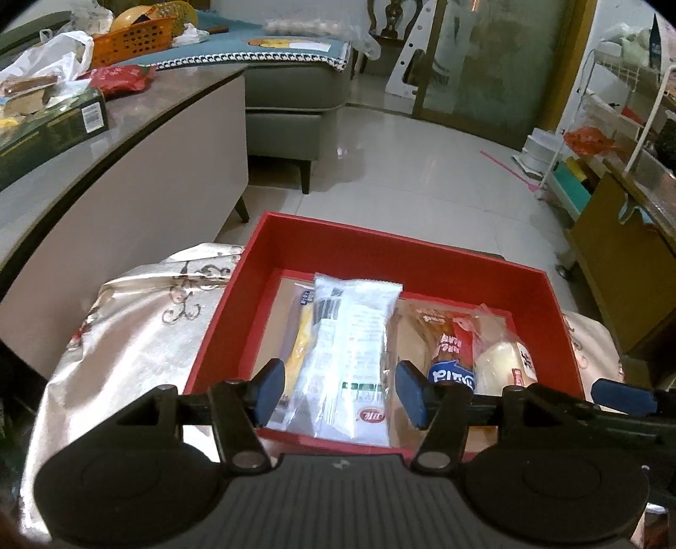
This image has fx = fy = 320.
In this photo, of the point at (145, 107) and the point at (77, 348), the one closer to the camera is the point at (77, 348).
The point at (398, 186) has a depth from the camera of 0.984 meters.
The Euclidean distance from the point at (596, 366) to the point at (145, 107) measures 0.664 meters.
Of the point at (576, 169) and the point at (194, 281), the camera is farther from the point at (576, 169).
